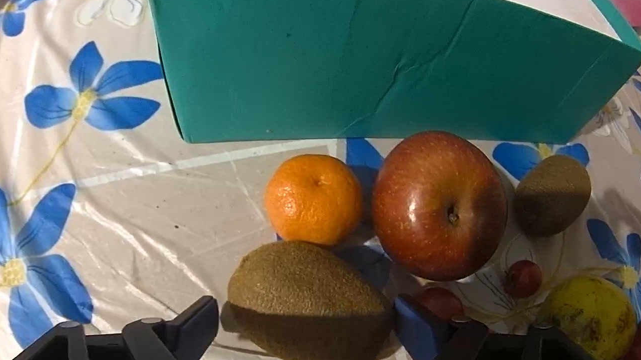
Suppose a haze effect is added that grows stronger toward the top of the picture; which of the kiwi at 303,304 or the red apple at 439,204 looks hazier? the red apple
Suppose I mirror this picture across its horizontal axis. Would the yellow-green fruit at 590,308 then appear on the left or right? right
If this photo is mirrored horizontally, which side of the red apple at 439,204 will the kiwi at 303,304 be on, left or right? right
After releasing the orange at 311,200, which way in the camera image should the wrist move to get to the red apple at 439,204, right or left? right
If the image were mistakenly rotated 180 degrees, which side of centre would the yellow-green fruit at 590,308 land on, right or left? left
